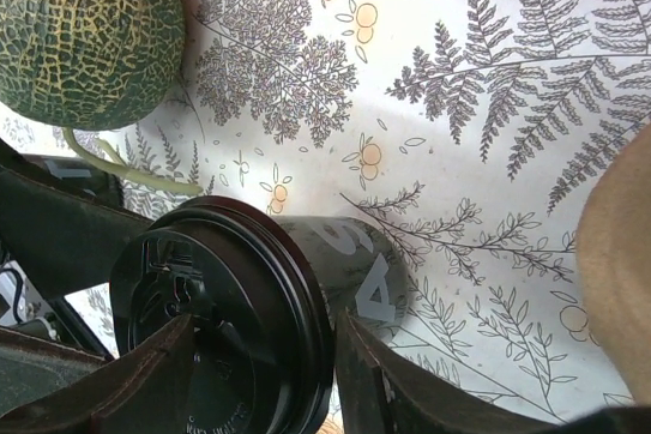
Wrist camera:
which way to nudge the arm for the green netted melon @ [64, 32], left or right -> left
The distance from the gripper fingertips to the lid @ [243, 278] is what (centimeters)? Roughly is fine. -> approx. 2 cm
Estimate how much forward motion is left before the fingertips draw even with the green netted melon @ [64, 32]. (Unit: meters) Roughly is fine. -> approx. 0.14 m
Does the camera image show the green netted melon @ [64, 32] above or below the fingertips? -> above
